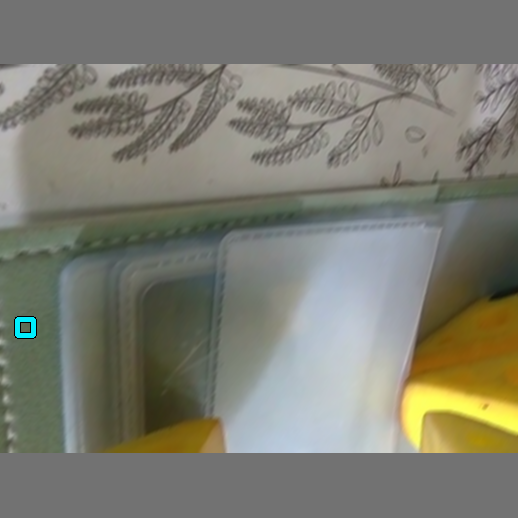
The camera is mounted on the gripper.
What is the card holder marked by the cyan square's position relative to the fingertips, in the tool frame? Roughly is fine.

Left 2 inches, up 1 inch, back 0 inches

